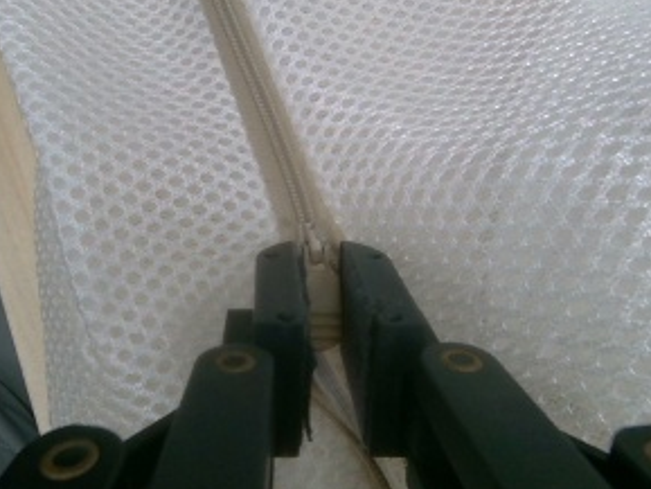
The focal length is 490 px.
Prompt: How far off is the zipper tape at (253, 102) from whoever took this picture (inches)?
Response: 4 inches.

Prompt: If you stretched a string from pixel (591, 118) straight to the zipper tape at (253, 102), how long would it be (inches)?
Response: 3 inches.

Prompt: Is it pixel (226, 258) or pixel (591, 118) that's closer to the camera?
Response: Pixel (226, 258).

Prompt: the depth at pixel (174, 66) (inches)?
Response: 5 inches.

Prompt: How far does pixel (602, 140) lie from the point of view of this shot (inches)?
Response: 5 inches.

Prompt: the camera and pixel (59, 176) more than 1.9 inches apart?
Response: Yes.

